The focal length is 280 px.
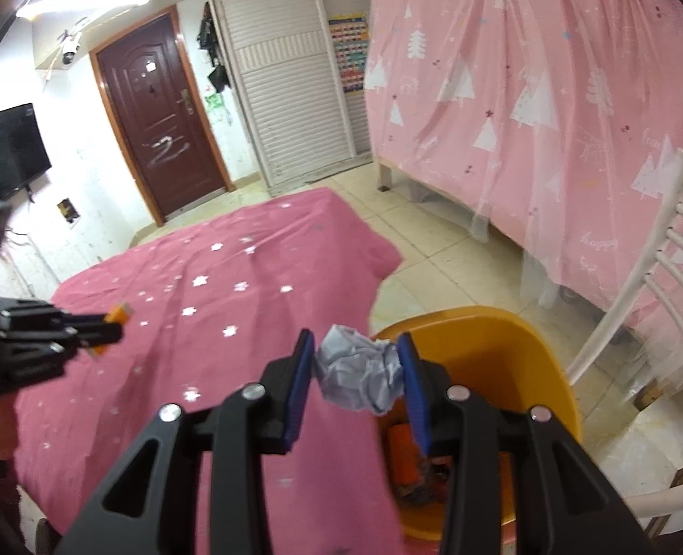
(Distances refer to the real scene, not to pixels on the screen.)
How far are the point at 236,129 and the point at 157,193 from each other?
1.00 metres

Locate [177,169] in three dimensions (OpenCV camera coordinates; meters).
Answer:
(-1.591, -1.026, 2.239)

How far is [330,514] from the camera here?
92mm

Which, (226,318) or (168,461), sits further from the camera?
(226,318)

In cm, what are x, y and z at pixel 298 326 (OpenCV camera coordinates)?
(-2.8, 3.2, 18.0)

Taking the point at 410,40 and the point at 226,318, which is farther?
the point at 410,40

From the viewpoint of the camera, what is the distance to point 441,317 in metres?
0.29

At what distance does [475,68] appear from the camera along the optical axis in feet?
2.62

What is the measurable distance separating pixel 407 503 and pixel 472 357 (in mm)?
238

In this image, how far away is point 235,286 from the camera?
224 millimetres

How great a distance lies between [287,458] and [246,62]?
7.135 feet

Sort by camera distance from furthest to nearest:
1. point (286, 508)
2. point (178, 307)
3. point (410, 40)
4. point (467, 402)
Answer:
point (410, 40)
point (178, 307)
point (286, 508)
point (467, 402)

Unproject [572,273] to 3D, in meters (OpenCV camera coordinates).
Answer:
(0.755, -0.010, 0.697)

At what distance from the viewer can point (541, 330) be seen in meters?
0.87

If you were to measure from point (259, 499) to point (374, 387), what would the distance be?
0.200 feet

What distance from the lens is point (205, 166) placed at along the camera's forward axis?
92.44 inches

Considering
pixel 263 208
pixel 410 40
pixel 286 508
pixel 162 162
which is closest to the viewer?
pixel 286 508

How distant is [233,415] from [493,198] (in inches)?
45.47

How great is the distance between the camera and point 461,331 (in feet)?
0.96

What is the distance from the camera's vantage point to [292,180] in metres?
2.17

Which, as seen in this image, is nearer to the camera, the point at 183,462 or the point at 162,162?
the point at 183,462

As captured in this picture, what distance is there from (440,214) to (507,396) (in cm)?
131.1

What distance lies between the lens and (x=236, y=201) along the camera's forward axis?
7.599ft
